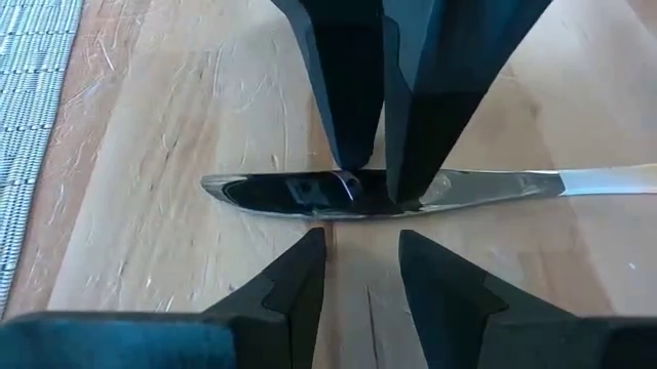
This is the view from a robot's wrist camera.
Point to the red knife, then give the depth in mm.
I can't find the red knife in this picture.
